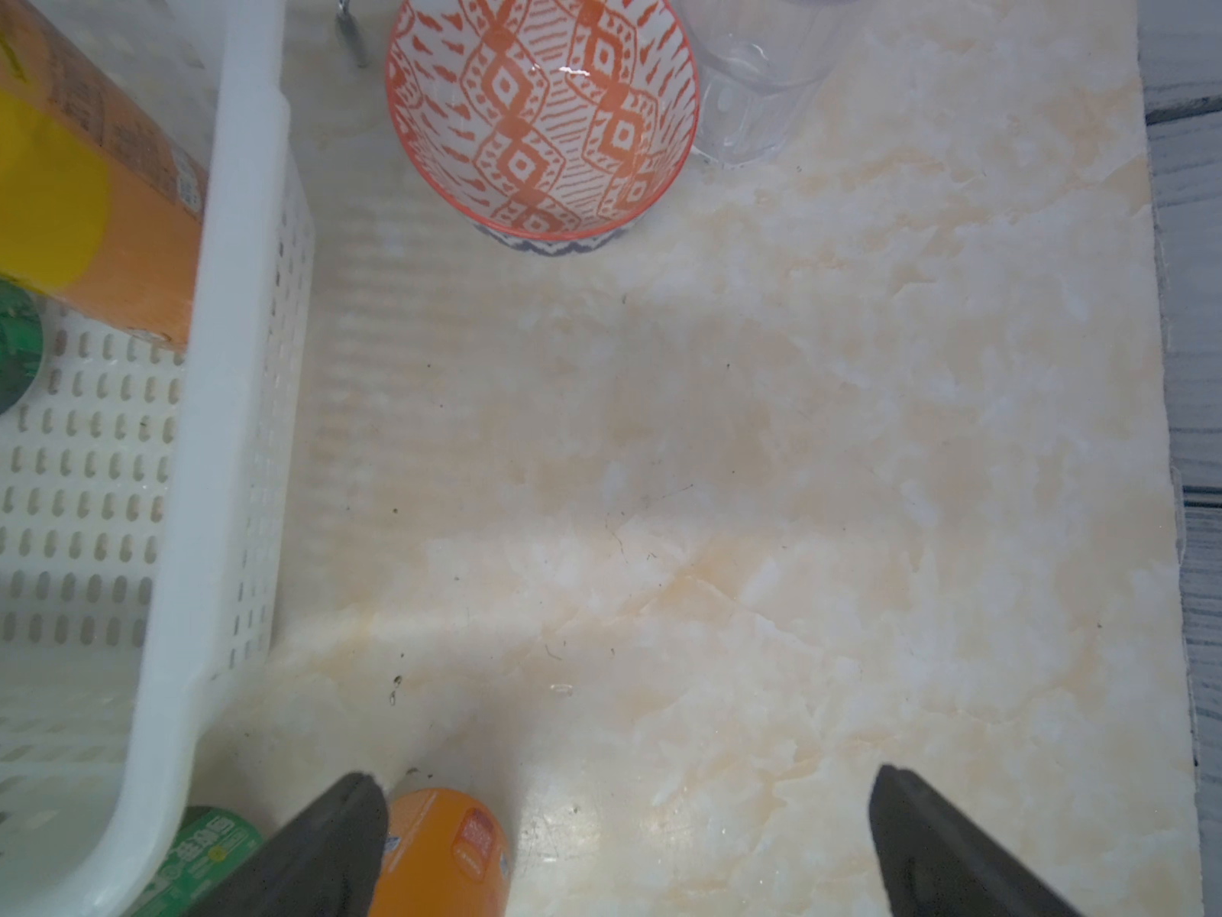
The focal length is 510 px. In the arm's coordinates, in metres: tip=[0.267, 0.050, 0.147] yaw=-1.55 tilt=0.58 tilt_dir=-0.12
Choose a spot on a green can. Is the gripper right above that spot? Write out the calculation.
Green can: at (215, 842)
Where the gripper would land: (605, 639)
Error right in the picture ≈ -0.144 m
Error up in the picture ≈ -0.064 m
Picture right, in the arm's axes = (cos(yaw), sin(yaw)) = (cos(-1.55), sin(-1.55)) = (0.021, -1.000)
Picture up, in the arm's axes = (-sin(yaw), cos(yaw)) = (1.000, 0.021)
Move = error right × picture right + error up × picture up = -0.144 × (0.021, -1.000) + (-0.064) × (1.000, 0.021) = (-0.067, 0.143) m
Target = tip + move = (0.267, 0.050) + (-0.067, 0.143) = (0.200, 0.193) m
Length of the move = √((-0.067)² + 0.143²) = 0.158 m
Lined up (within 0.02 m)? 0.158 ≥ 0.02, so no
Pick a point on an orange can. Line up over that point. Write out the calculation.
Orange can: at (444, 861)
Where the gripper would land: (605, 639)
Error right in the picture ≈ -0.056 m
Error up in the picture ≈ -0.062 m
Picture right, in the arm's axes = (cos(yaw), sin(yaw)) = (cos(-1.55), sin(-1.55)) = (0.021, -1.000)
Picture up, in the arm's axes = (-sin(yaw), cos(yaw)) = (1.000, 0.021)
Move = error right × picture right + error up × picture up = -0.056 × (0.021, -1.000) + (-0.062) × (1.000, 0.021) = (-0.063, 0.055) m
Target = tip + move = (0.267, 0.050) + (-0.063, 0.055) = (0.204, 0.105) m
Length of the move = √((-0.063)² + 0.055²) = 0.084 m
Lined up to begin with (within 0.02 m)? 0.084 ≥ 0.02, so no
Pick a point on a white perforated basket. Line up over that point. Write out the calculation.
White perforated basket: at (93, 517)
Where the gripper would land: (605, 639)
Error right in the picture ≈ -0.212 m
Error up in the picture ≈ 0.047 m
Picture right, in the arm's axes = (cos(yaw), sin(yaw)) = (cos(-1.55), sin(-1.55)) = (0.021, -1.000)
Picture up, in the arm's axes = (-sin(yaw), cos(yaw)) = (1.000, 0.021)
Move = error right × picture right + error up × picture up = -0.212 × (0.021, -1.000) + 0.047 × (1.000, 0.021) = (0.043, 0.213) m
Target = tip + move = (0.267, 0.050) + (0.043, 0.213) = (0.310, 0.263) m
Length of the move = √(0.043² + 0.213²) = 0.217 m
Lined up to begin with (within 0.02 m)? 0.217 ≥ 0.02, so no
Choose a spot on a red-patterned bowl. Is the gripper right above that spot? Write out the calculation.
Red-patterned bowl: at (541, 97)
Where the gripper would land: (605, 639)
Error right in the picture ≈ -0.033 m
Error up in the picture ≈ 0.227 m
Picture right, in the arm's axes = (cos(yaw), sin(yaw)) = (cos(-1.55), sin(-1.55)) = (0.021, -1.000)
Picture up, in the arm's axes = (-sin(yaw), cos(yaw)) = (1.000, 0.021)
Move = error right × picture right + error up × picture up = -0.033 × (0.021, -1.000) + 0.227 × (1.000, 0.021) = (0.226, 0.038) m
Target = tip + move = (0.267, 0.050) + (0.226, 0.038) = (0.493, 0.088) m
Length of the move = √(0.226² + 0.038²) = 0.229 m
Lined up (within 0.02 m)? 0.229 ≥ 0.02, so no
